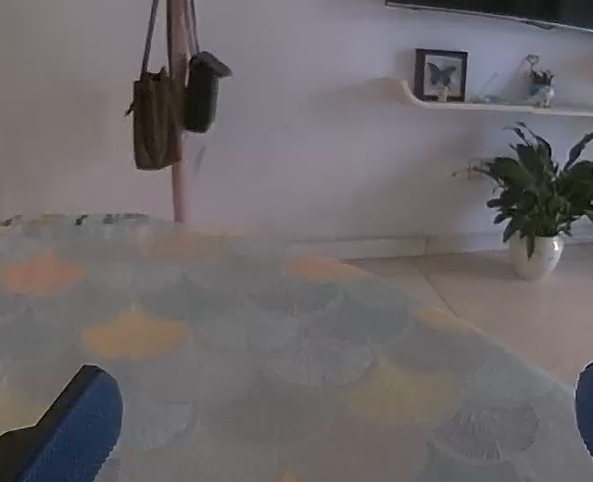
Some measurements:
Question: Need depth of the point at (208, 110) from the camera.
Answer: Roughly 1.54 metres.

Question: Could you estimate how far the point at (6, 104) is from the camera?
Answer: Looks like 1.66 metres.

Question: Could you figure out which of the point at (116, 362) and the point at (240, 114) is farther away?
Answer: The point at (240, 114) is the more distant one.

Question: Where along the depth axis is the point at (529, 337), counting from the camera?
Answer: Somewhere near 1.57 metres.

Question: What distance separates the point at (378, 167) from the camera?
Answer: The point at (378, 167) sits about 1.93 metres away.

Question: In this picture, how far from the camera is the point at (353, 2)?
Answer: Approximately 1.69 metres.

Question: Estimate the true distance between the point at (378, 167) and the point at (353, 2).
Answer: Best guess: 0.57 metres.

